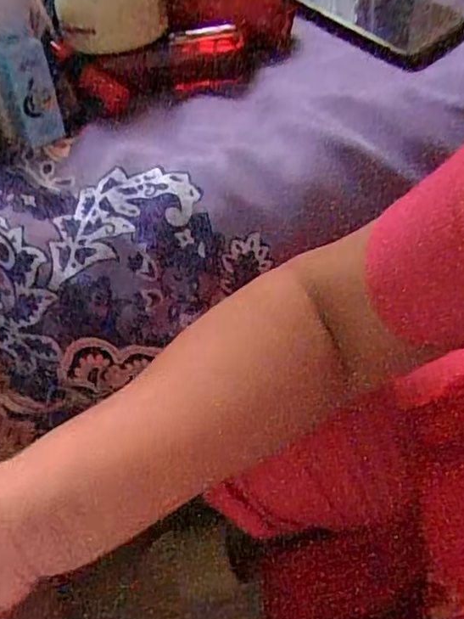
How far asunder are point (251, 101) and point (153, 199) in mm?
139

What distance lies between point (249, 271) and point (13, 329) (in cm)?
17.4

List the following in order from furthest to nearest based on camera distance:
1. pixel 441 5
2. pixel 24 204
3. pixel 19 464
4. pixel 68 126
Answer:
pixel 441 5 → pixel 68 126 → pixel 24 204 → pixel 19 464

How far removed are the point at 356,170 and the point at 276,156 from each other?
63 mm

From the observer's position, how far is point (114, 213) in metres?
0.428

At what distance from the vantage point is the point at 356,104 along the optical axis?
0.495m

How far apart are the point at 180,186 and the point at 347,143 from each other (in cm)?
13.9

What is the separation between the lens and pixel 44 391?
0.434m

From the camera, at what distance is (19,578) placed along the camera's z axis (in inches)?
9.27

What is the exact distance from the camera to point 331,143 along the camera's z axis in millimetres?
475

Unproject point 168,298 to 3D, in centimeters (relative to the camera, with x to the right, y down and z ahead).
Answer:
(-4.7, -0.8, 43.3)

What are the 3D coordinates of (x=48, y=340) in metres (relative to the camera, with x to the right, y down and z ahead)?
(-0.131, 0.022, 0.417)

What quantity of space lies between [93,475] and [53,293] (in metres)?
0.185

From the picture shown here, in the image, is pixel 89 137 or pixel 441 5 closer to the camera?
pixel 89 137

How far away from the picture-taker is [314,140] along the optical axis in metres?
0.481

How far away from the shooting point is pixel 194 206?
43.3cm

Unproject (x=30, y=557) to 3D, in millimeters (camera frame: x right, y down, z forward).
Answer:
(-84, 103, 237)

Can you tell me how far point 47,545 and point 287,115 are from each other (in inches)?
15.12

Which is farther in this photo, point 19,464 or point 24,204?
point 24,204

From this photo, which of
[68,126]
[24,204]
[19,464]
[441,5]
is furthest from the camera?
[441,5]

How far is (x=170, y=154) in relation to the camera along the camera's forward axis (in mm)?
461

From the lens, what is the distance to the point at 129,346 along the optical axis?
44.2 centimetres
